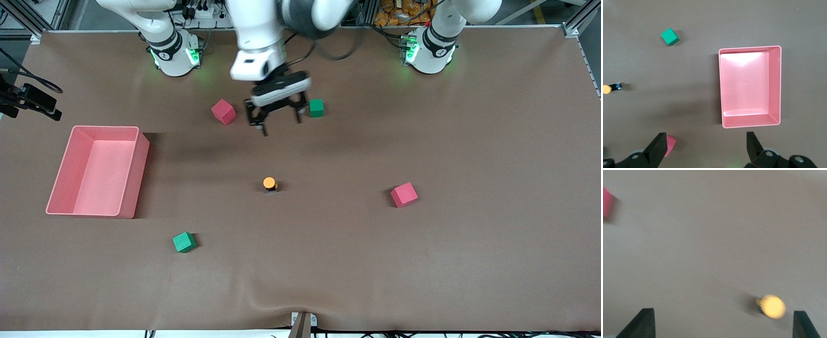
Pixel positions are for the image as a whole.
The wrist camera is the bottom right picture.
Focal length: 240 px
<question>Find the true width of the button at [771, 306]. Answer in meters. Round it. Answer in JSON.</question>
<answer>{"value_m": 0.04}</answer>
